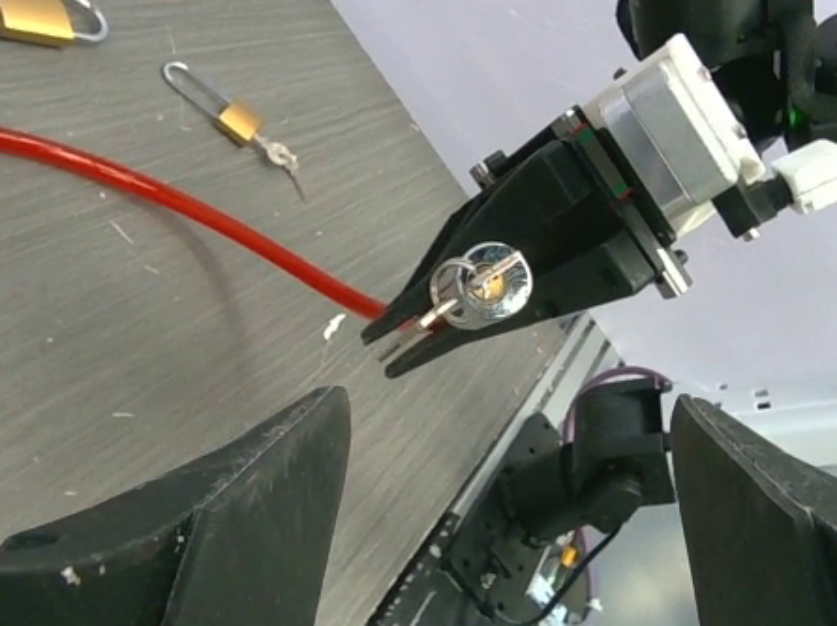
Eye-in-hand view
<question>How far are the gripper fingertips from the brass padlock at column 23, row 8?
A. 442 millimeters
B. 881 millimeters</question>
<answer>A.</answer>
